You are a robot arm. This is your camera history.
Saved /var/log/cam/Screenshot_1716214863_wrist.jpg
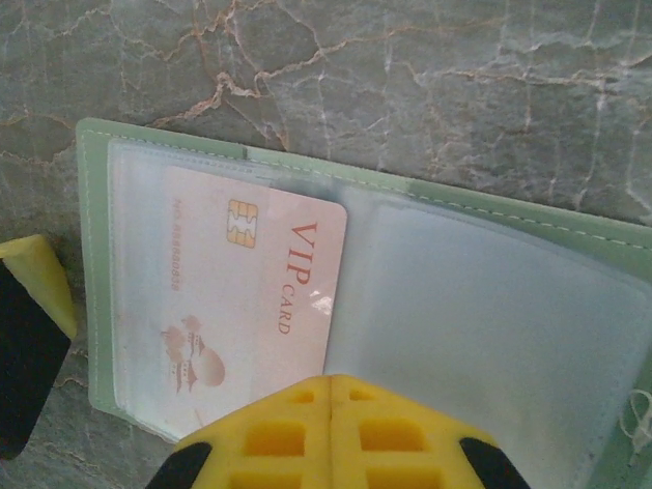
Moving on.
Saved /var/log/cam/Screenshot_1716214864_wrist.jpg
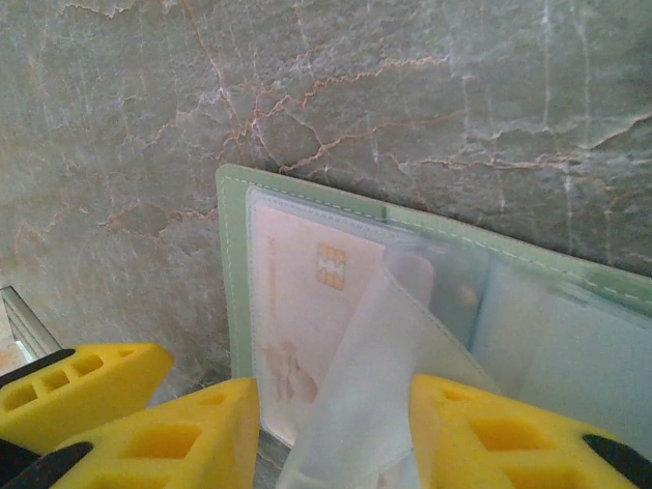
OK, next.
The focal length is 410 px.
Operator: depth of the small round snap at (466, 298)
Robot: 8.8 centimeters
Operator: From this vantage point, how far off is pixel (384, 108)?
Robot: 9.3 centimeters
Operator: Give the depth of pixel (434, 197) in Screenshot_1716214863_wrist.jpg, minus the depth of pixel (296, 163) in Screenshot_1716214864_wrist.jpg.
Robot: -2.7 centimeters
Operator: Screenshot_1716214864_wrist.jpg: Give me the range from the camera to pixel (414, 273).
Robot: 9.0 centimeters
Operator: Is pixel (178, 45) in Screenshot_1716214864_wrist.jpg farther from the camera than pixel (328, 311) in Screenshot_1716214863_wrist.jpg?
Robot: yes
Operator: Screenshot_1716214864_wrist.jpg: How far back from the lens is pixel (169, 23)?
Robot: 13.7 centimeters
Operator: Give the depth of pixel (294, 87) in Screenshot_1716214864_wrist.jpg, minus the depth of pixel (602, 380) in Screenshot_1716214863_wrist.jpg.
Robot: 2.6 centimeters
